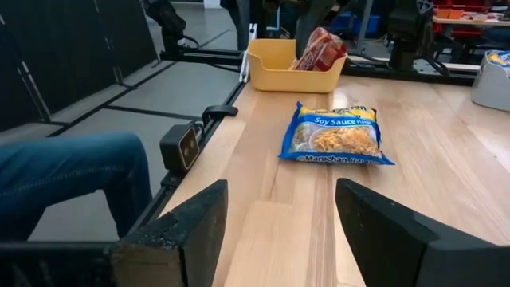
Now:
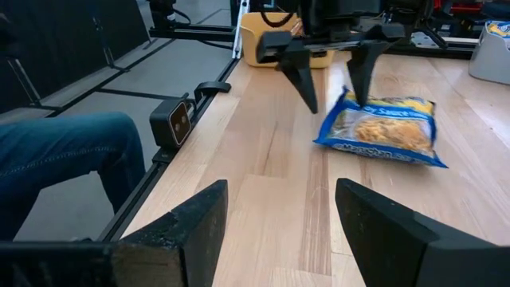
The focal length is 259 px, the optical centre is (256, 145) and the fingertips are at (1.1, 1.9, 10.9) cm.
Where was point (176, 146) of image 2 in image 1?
[184, 170]
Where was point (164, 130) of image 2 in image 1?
[173, 154]
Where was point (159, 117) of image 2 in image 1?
[169, 142]
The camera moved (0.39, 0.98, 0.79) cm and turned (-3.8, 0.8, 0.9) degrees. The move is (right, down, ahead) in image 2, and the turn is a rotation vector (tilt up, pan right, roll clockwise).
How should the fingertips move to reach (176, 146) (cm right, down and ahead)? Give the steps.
Match in image 1: (184, 170)
Lens distortion: small
With the camera's turn undone = (184, 170) rotated by (3.8, -0.8, -0.9) degrees = (181, 154)
Shift in y = 154 - 146 = 8 px, too small to triangulate
Depth by eye: about 31.3 cm
Right of the camera = (x - centre x) * depth / focal length = (176 - 256) * 31.3 / 259 = -9.7 cm
Down from the camera = (y - centre y) * depth / focal length = (146 - 145) * 31.3 / 259 = 0.1 cm
Offset = (right, down, depth) - fingertips = (-9.7, 0.1, 31.3) - (1.1, 1.9, 10.9) = (-10.8, -1.8, 20.4) cm
If I closed now, would that point be between the fingertips? no
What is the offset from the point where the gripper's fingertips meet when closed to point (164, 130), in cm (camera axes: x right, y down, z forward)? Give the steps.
Match in image 1: (173, 154)
Lens distortion: small
With the camera's turn undone = (173, 154) rotated by (3.8, -0.8, -0.9) degrees = (169, 138)
Shift in y = 138 - 130 = 8 px, too small to triangulate
Depth by eye: about 29.8 cm
Right of the camera = (x - centre x) * depth / focal length = (164 - 256) * 29.8 / 259 = -10.6 cm
Down from the camera = (y - centre y) * depth / focal length = (130 - 145) * 29.8 / 259 = -1.7 cm
Offset = (right, down, depth) - fingertips = (-10.6, -1.7, 29.8) - (1.1, 1.9, 10.9) = (-11.7, -3.6, 18.9) cm
If I closed now, would that point be between the fingertips? no
